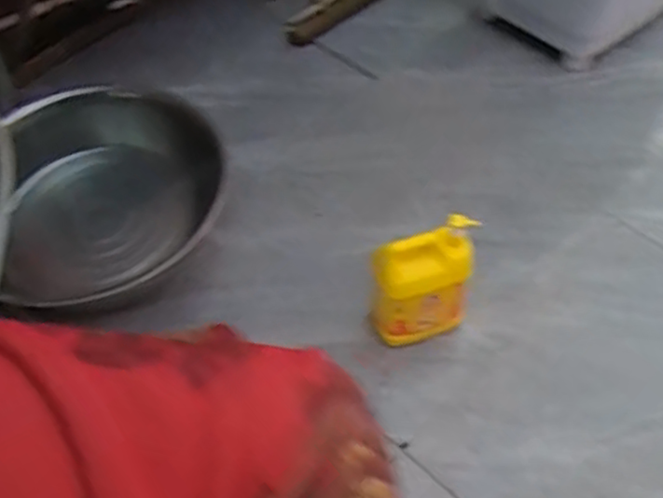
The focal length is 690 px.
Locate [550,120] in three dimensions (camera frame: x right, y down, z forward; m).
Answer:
(0.555, -0.325, 1.758)

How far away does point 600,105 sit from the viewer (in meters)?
1.840

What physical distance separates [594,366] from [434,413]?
1.161ft

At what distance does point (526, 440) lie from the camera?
139.7 cm

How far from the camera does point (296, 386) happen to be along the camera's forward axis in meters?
0.229

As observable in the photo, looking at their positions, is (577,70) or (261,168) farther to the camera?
(577,70)

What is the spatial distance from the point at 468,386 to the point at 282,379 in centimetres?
127.5

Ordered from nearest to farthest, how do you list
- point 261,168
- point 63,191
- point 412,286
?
point 412,286
point 63,191
point 261,168

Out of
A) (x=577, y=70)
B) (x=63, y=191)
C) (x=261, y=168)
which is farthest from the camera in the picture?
(x=577, y=70)

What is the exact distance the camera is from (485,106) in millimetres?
1753

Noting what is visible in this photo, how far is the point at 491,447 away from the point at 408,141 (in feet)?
2.545

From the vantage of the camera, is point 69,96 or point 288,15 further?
point 288,15

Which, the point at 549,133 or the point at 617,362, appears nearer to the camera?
the point at 617,362

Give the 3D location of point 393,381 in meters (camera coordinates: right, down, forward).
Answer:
(0.136, 0.293, 1.527)

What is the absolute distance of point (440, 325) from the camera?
1.496 metres

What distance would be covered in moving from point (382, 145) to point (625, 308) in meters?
0.686

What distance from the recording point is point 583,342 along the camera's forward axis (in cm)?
147.7

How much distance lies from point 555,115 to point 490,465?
90.0 centimetres

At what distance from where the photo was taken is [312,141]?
172.5 cm

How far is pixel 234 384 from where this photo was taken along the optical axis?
21.4cm

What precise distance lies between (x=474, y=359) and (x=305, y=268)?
42.7cm

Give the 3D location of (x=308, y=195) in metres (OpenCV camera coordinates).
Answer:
(-0.056, -0.128, 1.646)

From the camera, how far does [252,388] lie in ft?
0.713
